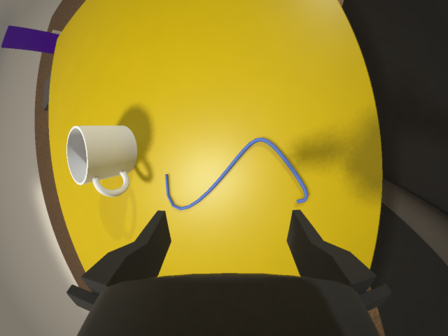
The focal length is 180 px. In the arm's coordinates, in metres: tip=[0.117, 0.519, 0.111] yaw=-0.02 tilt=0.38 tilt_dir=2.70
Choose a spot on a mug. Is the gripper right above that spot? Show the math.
Mug: pixel (102, 155)
Going straight down, the gripper lands at: (262, 183)
Gap right in the picture: about -0.200 m
Gap up in the picture: about 0.035 m
Picture right, in the arm's axes = (cos(yaw), sin(yaw)) = (cos(-0.02), sin(-0.02)) = (1.000, -0.020)
Picture up, in the arm's axes = (-sin(yaw), cos(yaw)) = (0.020, 1.000)
Move = gap right * picture right + gap up * picture up = -0.200 * (1.000, -0.020) + 0.035 * (0.020, 1.000) = (-0.199, 0.039) m
Target = tip + move = (0.117, 0.519) + (-0.199, 0.039) = (-0.082, 0.558) m
Length of the move = sqrt((-0.199)^2 + 0.039^2) = 0.203 m
Lined up (within 0.02 m)? 0.203 >= 0.02, so no
